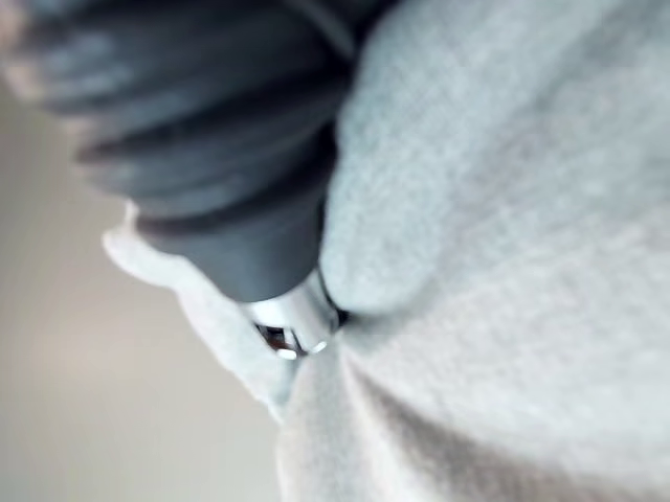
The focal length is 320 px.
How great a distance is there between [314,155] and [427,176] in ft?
0.08

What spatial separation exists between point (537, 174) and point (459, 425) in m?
0.06

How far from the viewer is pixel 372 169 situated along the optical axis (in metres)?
0.07

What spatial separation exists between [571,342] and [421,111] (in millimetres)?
51

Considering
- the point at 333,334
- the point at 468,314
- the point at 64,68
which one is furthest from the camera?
the point at 333,334

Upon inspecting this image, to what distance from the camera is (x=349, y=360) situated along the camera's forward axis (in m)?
0.09

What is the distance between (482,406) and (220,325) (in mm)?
74

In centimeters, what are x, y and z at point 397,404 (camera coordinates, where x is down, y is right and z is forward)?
(3.6, 1.8, 8.0)

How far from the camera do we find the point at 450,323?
0.230 ft

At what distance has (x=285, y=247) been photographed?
0.229ft

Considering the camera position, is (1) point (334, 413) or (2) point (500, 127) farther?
(1) point (334, 413)

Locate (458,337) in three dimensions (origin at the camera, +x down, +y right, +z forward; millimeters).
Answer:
(16, 29, 69)

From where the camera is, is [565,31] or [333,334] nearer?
[565,31]

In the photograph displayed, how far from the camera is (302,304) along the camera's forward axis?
0.08m

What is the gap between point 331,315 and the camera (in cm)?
8.8

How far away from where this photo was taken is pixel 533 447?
63 mm

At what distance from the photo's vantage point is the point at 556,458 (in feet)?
0.20

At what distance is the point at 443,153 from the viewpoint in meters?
0.06

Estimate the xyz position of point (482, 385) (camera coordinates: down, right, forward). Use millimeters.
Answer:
(26, 33, 67)

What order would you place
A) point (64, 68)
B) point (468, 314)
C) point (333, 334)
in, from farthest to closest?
point (333, 334) → point (468, 314) → point (64, 68)

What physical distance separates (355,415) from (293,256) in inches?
1.95

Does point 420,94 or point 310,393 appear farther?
point 310,393
